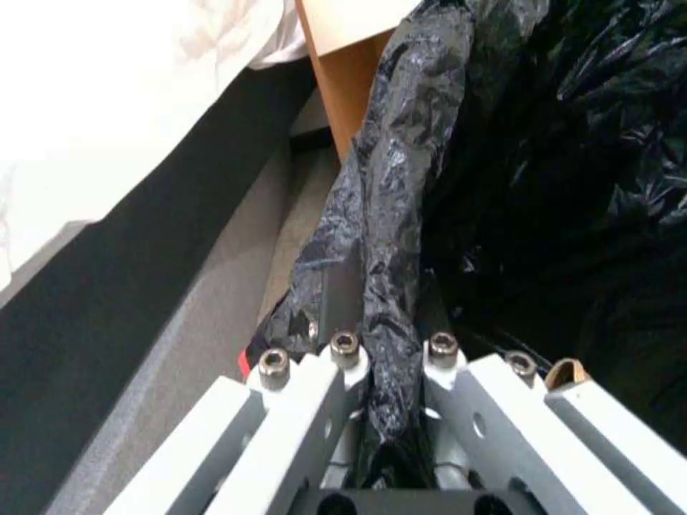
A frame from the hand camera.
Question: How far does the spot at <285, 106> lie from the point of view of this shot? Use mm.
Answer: 664 millimetres

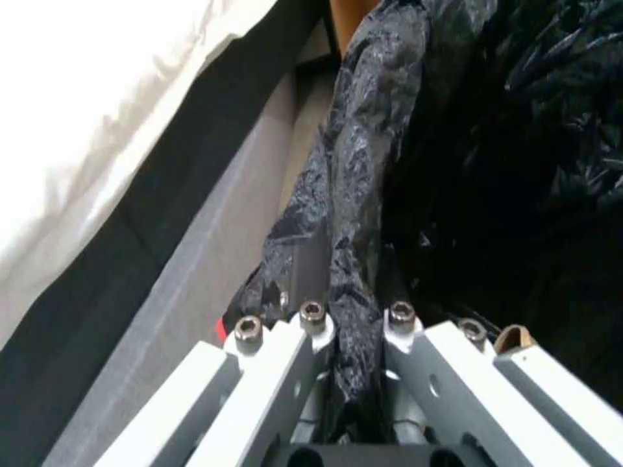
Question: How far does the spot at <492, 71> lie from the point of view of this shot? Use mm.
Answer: 163 millimetres

